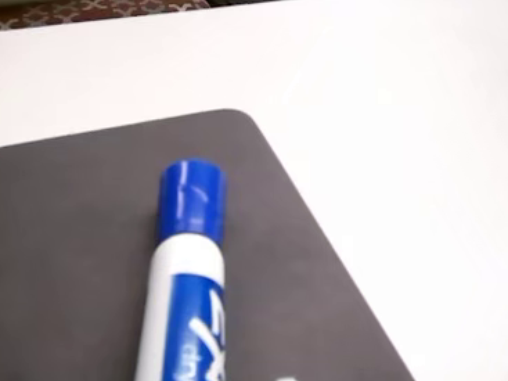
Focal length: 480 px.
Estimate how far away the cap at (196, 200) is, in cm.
11.8
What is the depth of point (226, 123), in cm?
16.1
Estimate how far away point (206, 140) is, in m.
0.154
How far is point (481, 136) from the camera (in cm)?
16.9
